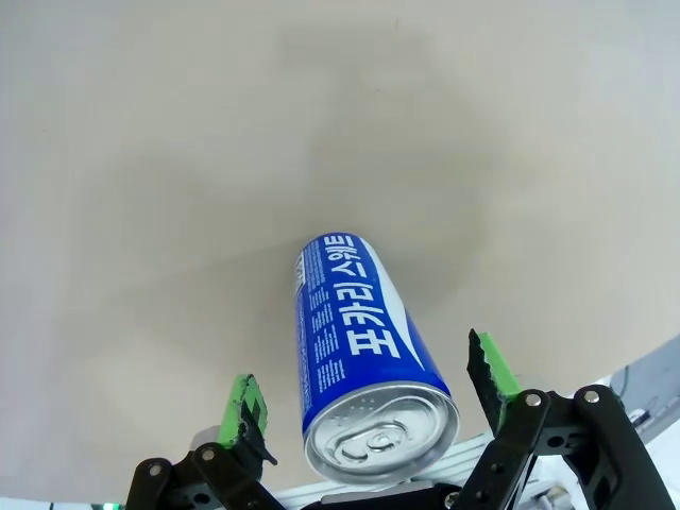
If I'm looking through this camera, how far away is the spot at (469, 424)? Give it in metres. About 0.312m from the camera.
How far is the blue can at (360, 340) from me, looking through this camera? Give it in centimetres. Close to 12.2cm.
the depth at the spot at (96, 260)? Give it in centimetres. Depth: 21.0cm.
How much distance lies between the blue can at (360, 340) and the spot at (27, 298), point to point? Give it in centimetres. I get 25.1cm.
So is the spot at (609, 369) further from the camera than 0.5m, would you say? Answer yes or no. No
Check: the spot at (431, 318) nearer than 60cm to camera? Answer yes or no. Yes
